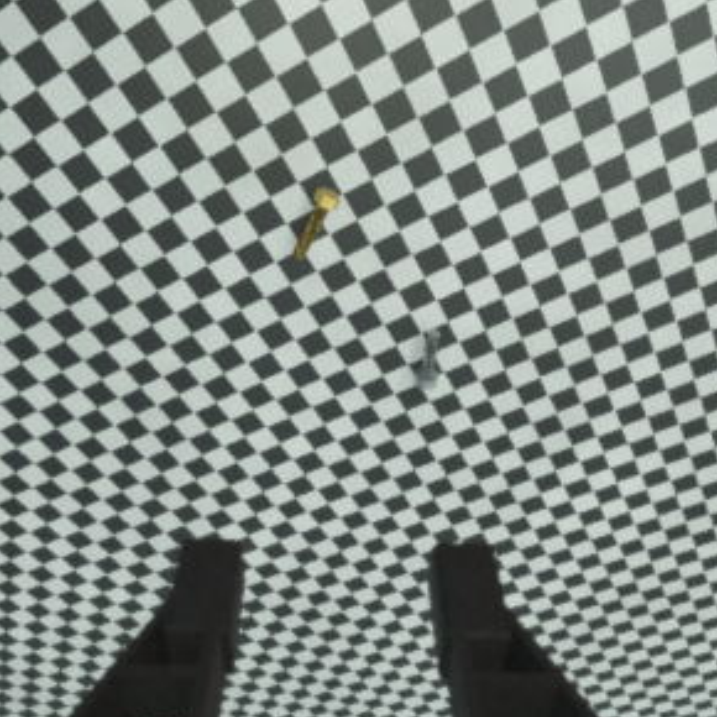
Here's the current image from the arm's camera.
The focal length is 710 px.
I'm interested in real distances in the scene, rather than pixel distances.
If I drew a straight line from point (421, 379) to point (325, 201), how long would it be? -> Approximately 85 millimeters
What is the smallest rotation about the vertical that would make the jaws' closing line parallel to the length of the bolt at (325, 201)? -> Approximately 64 deg
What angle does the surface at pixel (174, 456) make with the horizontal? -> Approximately 0 deg
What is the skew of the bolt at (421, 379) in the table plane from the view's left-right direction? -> Approximately 85 deg
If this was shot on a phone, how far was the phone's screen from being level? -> Approximately 36 deg
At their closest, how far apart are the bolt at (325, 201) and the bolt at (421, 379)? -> Approximately 57 millimeters
